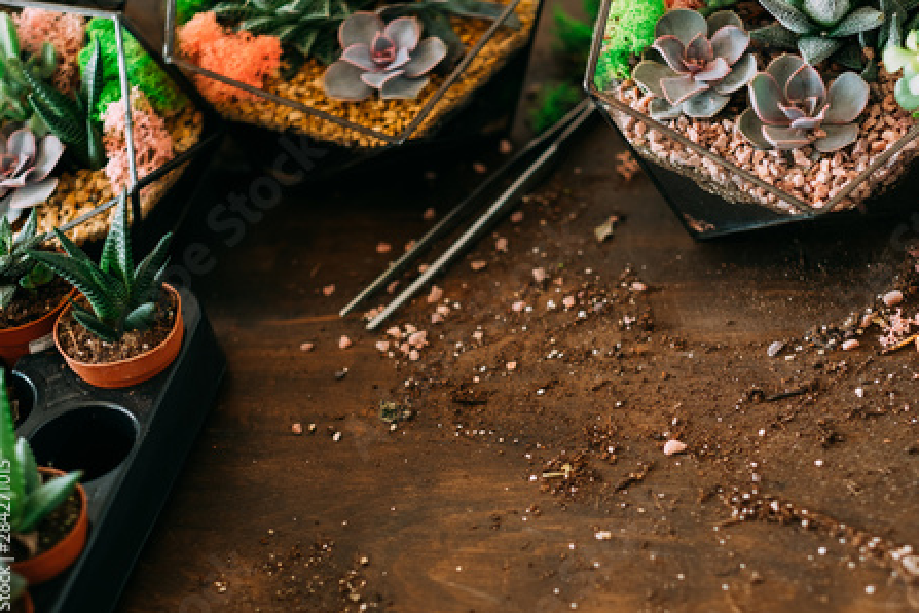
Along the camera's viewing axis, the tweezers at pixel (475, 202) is 819 millimeters out.
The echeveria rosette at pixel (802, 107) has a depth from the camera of 694 millimeters.
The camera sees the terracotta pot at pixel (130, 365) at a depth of 684 millimeters.
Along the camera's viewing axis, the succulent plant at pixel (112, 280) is 682 millimeters out.
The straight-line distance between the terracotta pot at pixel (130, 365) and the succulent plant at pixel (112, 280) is 40 millimeters.
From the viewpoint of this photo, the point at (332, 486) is 704 millimeters away.
